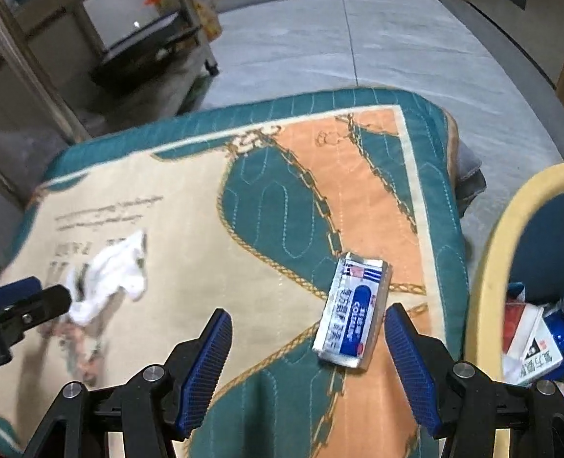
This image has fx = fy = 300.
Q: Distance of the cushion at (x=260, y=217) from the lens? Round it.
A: approx. 8 inches
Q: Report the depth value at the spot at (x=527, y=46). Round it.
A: approx. 17 inches
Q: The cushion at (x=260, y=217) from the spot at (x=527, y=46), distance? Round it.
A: approx. 30 inches
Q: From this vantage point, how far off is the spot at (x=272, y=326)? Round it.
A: approx. 6 inches
